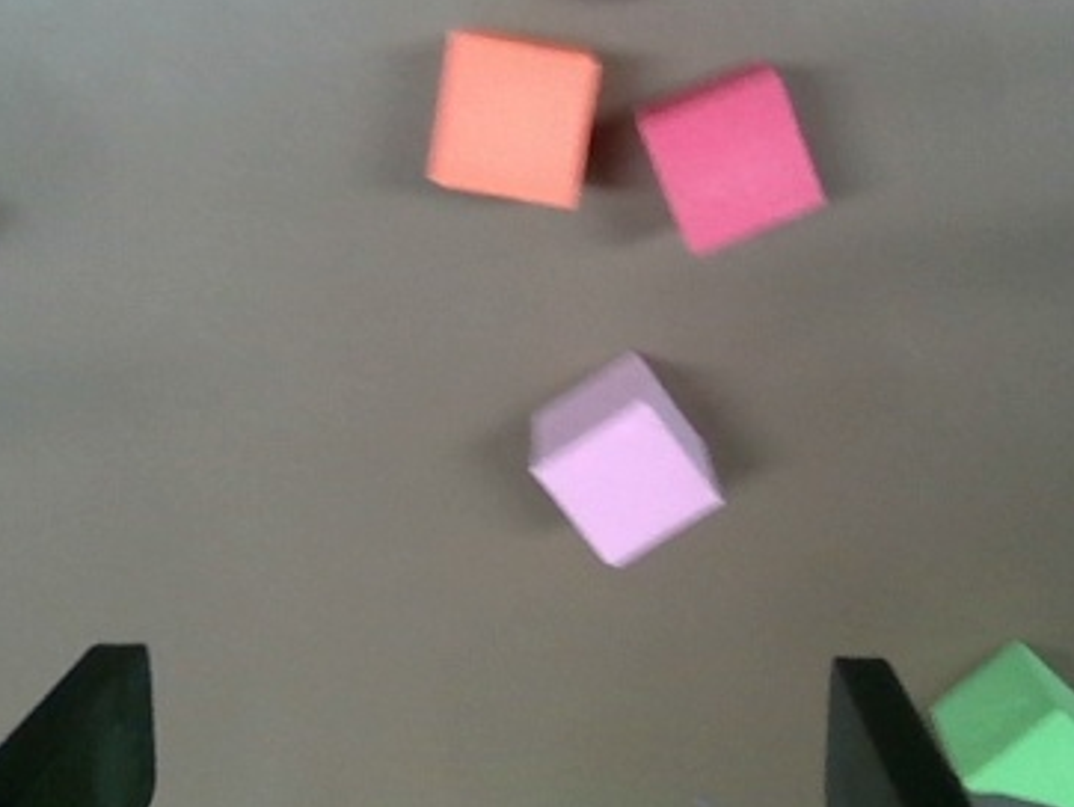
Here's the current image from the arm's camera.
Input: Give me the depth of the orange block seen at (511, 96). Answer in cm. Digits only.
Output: 47.0
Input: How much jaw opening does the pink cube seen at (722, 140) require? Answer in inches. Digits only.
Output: 2.3
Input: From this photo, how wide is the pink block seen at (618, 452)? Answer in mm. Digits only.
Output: 67
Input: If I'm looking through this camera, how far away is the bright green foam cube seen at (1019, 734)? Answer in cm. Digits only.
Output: 54.6
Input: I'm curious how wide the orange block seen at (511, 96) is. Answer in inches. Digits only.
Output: 2.4
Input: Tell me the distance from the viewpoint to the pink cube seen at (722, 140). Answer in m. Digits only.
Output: 0.472
